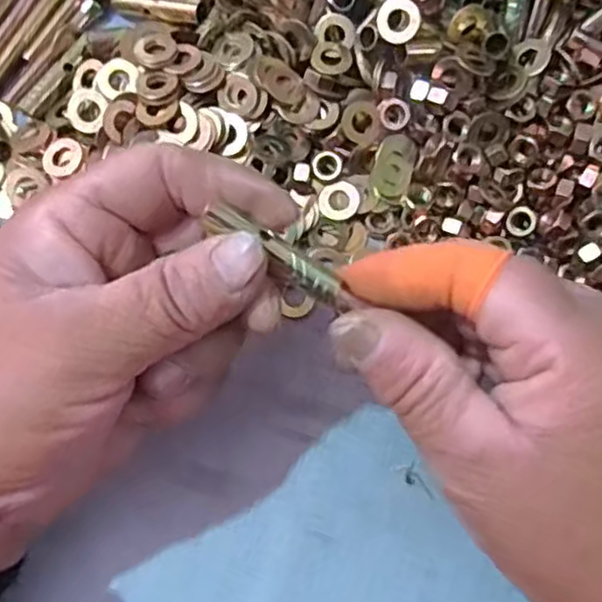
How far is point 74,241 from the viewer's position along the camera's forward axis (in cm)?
19.1

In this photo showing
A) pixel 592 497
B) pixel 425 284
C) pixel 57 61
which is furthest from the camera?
pixel 57 61

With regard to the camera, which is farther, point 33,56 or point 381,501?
point 33,56

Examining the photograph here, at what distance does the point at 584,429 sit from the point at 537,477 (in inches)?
0.66

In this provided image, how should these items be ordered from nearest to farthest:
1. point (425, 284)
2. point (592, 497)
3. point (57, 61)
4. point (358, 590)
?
point (592, 497), point (425, 284), point (358, 590), point (57, 61)

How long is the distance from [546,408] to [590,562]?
0.04 meters

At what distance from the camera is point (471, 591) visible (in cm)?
25.6

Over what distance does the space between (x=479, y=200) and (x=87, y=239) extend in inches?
6.21

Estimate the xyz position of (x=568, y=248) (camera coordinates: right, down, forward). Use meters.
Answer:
(0.106, -0.021, 0.275)

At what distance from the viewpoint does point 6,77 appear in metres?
0.29

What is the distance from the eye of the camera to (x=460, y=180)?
0.906ft

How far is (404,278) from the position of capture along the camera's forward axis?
0.19 m

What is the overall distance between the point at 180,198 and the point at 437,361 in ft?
0.28

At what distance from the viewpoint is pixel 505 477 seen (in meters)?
0.18

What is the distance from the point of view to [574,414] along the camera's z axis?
0.17 meters

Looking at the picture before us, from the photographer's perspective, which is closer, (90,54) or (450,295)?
(450,295)

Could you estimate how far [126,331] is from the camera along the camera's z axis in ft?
0.58

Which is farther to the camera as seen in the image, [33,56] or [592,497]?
[33,56]

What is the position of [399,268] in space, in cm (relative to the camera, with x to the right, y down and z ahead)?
(2.8, -0.9, 19.5)

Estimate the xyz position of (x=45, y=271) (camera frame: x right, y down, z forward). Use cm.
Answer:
(-6.8, -0.8, 18.6)

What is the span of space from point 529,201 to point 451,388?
0.401ft

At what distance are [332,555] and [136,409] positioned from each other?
0.10m

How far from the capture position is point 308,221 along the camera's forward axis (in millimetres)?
278
